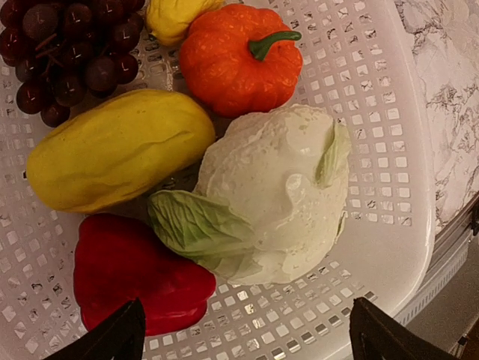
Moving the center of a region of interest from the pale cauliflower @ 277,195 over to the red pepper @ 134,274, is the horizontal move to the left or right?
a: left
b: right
a: left
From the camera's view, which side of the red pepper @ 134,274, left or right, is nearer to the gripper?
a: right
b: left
a: right
